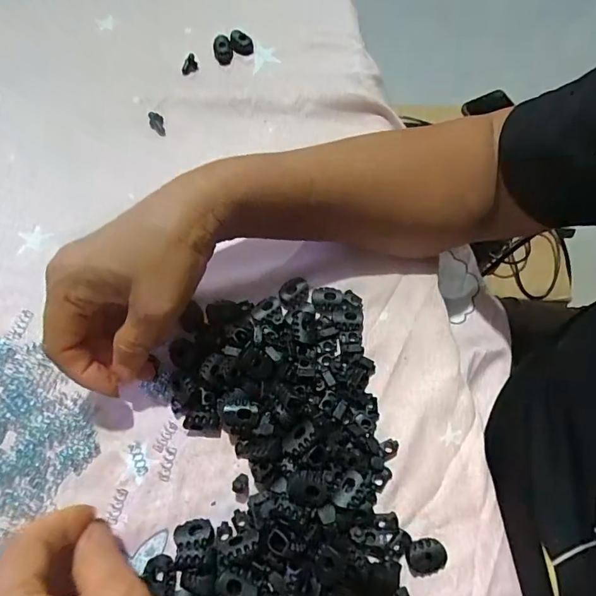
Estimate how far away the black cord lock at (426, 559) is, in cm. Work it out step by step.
Endpoints: (405, 556), (447, 556)
Real size ~ 2.4 cm
Size in pixels = 447 - 405 = 42 px
Focal length ~ 440 px
Depth = focal length * real size / size in pixels = 440 * 2.4 / 42 = 25.1 cm
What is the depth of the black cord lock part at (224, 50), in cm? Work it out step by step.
Endpoints: (219, 34), (226, 65)
Real size ~ 2.9 cm
Size in pixels = sqrt((226 - 219)**2 + (65 - 34)**2) = 32 px
Depth = focal length * real size / size in pixels = 440 * 2.9 / 32 = 39.9 cm
